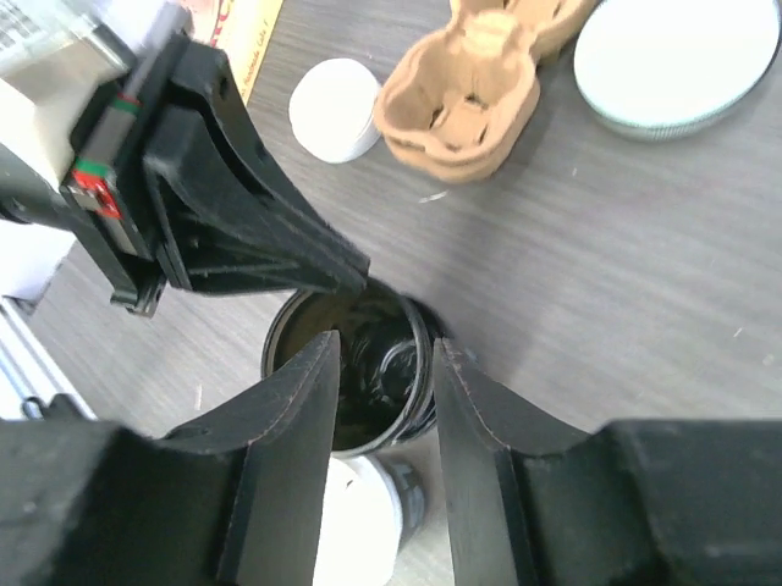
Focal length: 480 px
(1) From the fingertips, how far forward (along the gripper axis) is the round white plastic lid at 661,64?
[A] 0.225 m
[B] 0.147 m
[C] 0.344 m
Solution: A
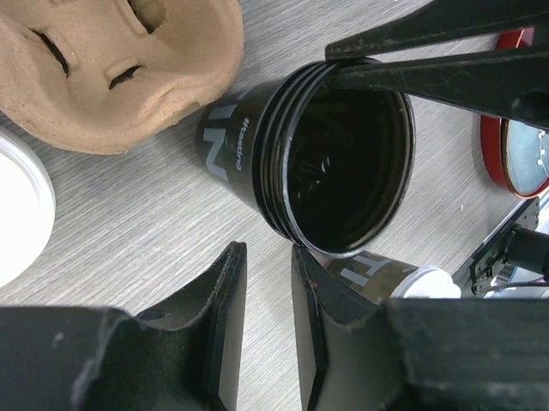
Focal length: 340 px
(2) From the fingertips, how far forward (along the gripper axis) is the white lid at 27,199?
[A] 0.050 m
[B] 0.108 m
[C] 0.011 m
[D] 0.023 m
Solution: D
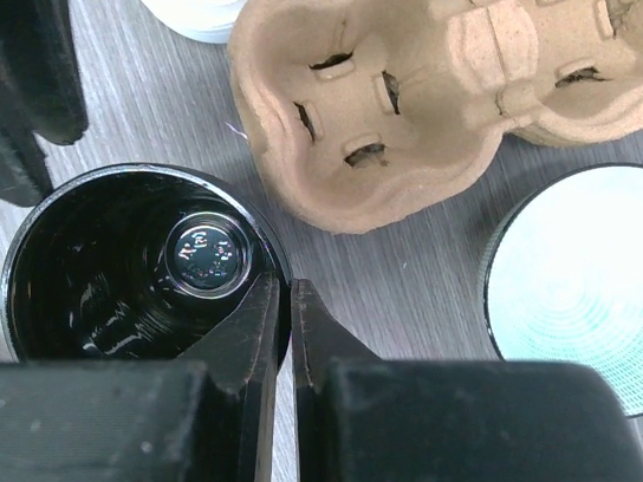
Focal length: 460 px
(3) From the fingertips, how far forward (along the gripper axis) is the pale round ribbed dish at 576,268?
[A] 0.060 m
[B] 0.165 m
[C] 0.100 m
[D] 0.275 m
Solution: A
